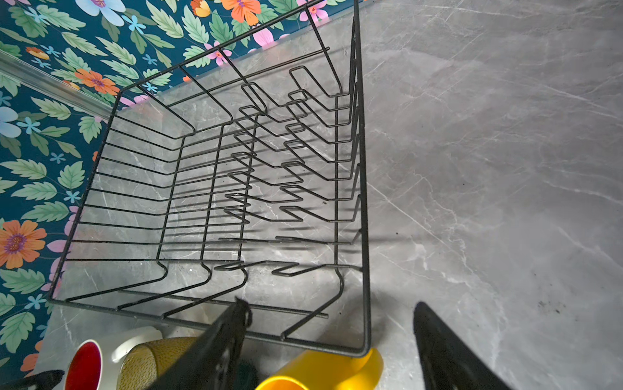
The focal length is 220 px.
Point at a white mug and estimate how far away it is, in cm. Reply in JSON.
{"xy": [104, 364], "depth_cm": 28.2}
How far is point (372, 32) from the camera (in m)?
0.358
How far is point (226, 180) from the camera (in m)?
0.393
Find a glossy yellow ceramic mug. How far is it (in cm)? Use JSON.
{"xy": [319, 370], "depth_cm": 18.3}
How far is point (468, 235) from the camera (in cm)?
23.3
